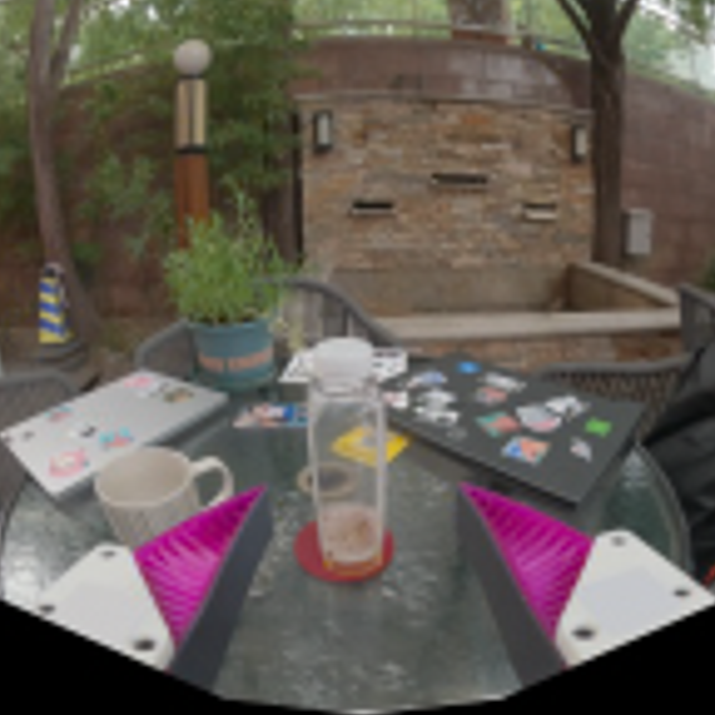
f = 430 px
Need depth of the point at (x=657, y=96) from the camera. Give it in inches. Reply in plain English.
The depth of the point at (x=657, y=96) is 108.9 inches.
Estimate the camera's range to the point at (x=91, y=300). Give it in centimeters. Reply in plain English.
The point at (x=91, y=300) lies at roughly 292.3 centimeters from the camera.
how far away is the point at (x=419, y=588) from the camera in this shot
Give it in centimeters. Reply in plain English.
Looking through the camera, the point at (x=419, y=588) is about 31.7 centimeters away.
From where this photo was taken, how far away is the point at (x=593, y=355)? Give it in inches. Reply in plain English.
The point at (x=593, y=355) has a depth from the camera of 75.0 inches.
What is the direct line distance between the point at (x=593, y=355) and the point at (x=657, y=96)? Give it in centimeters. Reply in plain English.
From the point at (x=593, y=355) to the point at (x=657, y=96) it is 307.6 centimeters.
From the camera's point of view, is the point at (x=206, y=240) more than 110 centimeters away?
No
